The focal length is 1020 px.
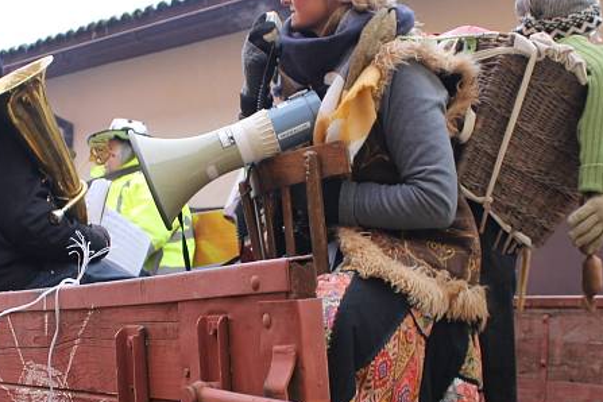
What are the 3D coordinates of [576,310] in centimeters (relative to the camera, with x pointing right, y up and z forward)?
(92, -37, 345)

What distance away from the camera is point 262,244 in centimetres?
258

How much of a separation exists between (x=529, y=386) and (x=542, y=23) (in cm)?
131

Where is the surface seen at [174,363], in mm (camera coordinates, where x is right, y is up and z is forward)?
(-174, -223, 1381)

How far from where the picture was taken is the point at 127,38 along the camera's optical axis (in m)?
9.24

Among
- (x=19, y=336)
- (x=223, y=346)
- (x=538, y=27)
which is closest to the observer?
(x=223, y=346)

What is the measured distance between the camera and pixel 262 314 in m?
1.21

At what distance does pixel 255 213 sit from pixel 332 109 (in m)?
0.39

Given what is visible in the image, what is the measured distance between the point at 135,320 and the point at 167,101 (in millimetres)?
8113

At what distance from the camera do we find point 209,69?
9.04 meters

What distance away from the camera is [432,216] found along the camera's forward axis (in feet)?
7.50

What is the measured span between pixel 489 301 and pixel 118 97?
771 cm

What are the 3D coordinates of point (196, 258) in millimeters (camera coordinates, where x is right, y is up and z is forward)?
(-447, -243, 4291)

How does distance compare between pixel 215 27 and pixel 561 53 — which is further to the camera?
pixel 215 27

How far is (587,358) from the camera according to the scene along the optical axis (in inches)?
132

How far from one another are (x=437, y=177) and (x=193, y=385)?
1.12m

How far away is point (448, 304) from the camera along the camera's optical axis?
230 cm

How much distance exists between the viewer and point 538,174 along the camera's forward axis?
266 cm

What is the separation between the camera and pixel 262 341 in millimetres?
1211

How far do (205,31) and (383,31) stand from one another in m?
6.59

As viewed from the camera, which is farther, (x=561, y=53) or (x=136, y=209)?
(x=136, y=209)

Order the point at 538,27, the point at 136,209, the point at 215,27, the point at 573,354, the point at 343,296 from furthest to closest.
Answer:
the point at 215,27
the point at 136,209
the point at 573,354
the point at 538,27
the point at 343,296

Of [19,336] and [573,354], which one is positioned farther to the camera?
[573,354]
